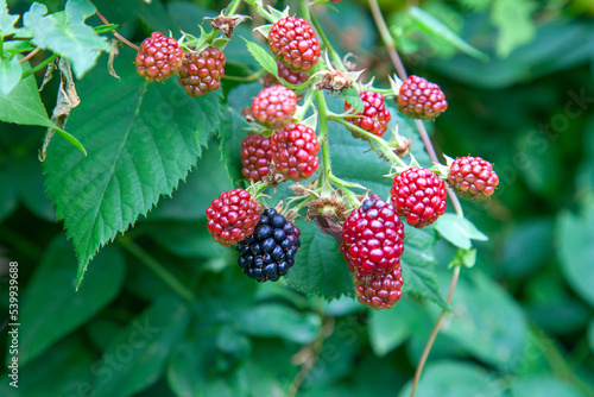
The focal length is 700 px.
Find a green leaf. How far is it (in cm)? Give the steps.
Position in the image: (125, 152)
Edges: (68, 233), (175, 81)
Size in the image = sqrt((175 - 68)**2 + (233 - 81)**2) = 186 px
Physical size ~ 5.5 cm
Distance = focal length * physical size / size in the image = 700 * 5.5 / 186 = 20.7 cm
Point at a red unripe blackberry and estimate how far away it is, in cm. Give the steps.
Position in the image: (373, 238)
Edges: (368, 273), (377, 200)
Size in the image = sqrt((377 - 368)**2 + (273 - 200)**2) = 74 px
Physical size ~ 1.9 cm
Distance = focal length * physical size / size in the image = 700 * 1.9 / 74 = 18.0 cm
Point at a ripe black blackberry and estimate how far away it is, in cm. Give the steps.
Position in the image: (269, 247)
Edges: (253, 278), (284, 218)
Size in the image = sqrt((284 - 253)**2 + (278 - 218)**2) = 68 px
Physical size ~ 1.8 cm
Distance = focal length * physical size / size in the image = 700 * 1.8 / 68 = 18.5 cm
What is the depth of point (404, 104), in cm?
20.1
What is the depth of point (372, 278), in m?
0.184
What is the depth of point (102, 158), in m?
0.209
